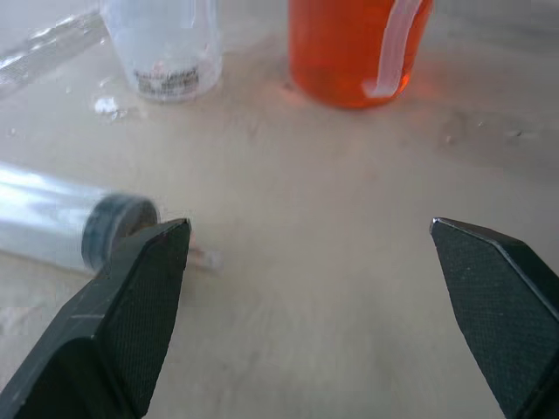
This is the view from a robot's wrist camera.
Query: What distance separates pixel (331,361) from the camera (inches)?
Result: 4.6 inches
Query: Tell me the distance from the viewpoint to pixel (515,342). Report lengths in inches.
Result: 2.5 inches
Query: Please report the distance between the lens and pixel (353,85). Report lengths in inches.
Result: 7.8 inches
